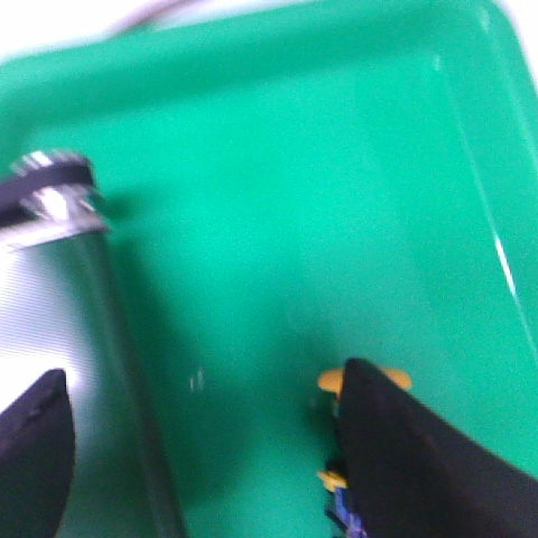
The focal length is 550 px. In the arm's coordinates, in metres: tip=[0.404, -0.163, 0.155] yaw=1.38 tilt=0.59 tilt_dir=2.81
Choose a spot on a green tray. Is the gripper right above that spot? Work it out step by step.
Green tray: at (332, 179)
Spot straight below the gripper: (187, 393)
Offset right in the picture ~ 0.073 m
Offset up in the picture ~ 0.102 m
Picture right, in the arm's axes = (cos(yaw), sin(yaw)) = (cos(1.38), sin(1.38)) = (0.190, 0.982)
Picture up, in the arm's axes = (-sin(yaw), cos(yaw)) = (-0.982, 0.190)
Move = offset right * picture right + offset up * picture up = 0.073 * (0.190, 0.982) + 0.102 * (-0.982, 0.190) = (-0.086, 0.091) m
New position = tip + move = (0.404, -0.163) + (-0.086, 0.091) = (0.318, -0.072) m
Length of the move = sqrt((-0.086)**2 + 0.091**2) = 0.125 m
Lined up (within 0.02 m)? 0.125 >= 0.02, so no
